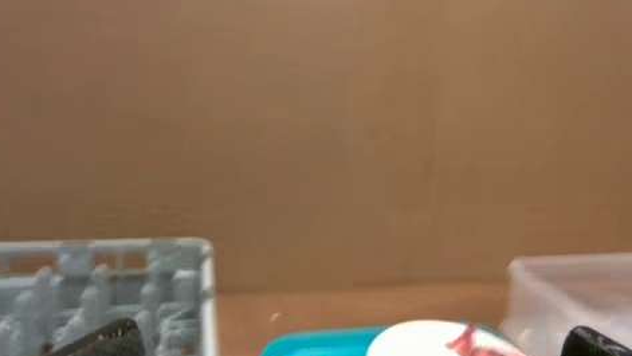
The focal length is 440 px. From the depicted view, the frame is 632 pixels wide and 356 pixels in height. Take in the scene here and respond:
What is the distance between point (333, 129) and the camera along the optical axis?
2.033 ft

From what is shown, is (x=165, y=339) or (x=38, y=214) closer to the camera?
(x=165, y=339)

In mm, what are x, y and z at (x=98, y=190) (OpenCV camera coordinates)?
(-276, 16, 583)

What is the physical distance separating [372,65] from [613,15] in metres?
0.42

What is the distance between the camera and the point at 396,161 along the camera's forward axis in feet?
2.14

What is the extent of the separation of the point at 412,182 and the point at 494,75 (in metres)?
0.20

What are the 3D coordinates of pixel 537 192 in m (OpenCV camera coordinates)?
(0.381, 0.025, 0.717)

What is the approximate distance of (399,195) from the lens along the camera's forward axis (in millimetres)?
665

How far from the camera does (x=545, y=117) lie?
683 millimetres

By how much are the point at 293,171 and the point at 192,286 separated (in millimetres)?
202

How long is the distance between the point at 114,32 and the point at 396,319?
0.51 meters

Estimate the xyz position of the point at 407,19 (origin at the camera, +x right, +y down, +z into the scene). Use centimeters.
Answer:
(12.8, -22.0, 60.2)

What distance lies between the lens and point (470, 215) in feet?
2.30

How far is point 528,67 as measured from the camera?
655mm

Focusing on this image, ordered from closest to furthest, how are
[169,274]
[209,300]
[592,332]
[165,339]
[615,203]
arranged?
[592,332] → [209,300] → [165,339] → [169,274] → [615,203]

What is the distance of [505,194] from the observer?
0.70 metres

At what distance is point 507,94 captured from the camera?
660 millimetres

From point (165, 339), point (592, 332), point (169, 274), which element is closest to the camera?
point (592, 332)

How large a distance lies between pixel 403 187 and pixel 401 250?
10.6 centimetres

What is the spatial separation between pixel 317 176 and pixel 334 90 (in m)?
0.12

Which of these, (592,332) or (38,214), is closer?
(592,332)

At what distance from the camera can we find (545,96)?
0.67 metres

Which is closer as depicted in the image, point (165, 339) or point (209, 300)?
point (209, 300)
